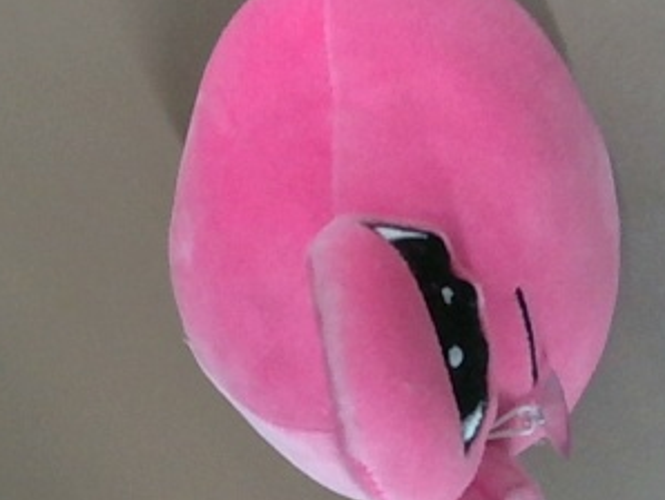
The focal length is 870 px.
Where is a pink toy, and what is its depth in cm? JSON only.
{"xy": [396, 224], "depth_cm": 18.4}
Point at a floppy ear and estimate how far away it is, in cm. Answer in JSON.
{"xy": [411, 458], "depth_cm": 16.4}
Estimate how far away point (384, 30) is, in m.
0.21
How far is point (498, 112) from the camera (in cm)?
20.8
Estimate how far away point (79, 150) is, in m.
0.36
